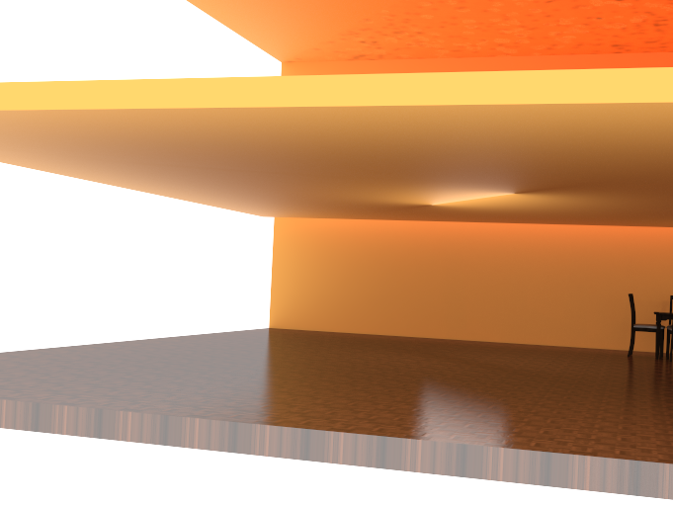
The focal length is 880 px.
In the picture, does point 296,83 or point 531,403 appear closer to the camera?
point 296,83

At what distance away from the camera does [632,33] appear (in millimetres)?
11285

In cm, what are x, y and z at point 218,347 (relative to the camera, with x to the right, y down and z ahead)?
(-129, 105, 971)

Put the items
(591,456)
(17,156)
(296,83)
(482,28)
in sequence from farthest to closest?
(482,28)
(17,156)
(296,83)
(591,456)

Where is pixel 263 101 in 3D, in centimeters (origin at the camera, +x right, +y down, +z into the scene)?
(-39, -82, 481)

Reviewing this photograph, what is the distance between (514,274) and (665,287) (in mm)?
2105

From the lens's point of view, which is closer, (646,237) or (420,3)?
(420,3)

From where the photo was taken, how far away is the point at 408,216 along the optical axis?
12035 mm

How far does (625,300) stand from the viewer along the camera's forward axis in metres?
12.1

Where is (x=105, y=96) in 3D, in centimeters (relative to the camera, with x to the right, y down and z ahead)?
(-132, -89, 514)

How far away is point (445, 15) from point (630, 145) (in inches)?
242

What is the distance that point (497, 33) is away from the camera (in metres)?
11.7

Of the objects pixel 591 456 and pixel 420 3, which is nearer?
pixel 591 456

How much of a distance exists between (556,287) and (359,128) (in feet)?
25.6

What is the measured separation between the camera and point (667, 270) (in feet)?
39.1

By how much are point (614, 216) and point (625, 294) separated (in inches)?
82.5

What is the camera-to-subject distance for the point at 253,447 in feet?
15.5

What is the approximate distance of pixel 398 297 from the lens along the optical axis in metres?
13.2

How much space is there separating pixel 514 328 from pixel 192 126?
8.07 m

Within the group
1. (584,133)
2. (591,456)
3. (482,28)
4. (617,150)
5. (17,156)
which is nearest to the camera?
(591,456)

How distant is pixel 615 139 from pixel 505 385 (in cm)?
257

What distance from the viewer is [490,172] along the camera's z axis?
697 centimetres

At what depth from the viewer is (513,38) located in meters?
11.8
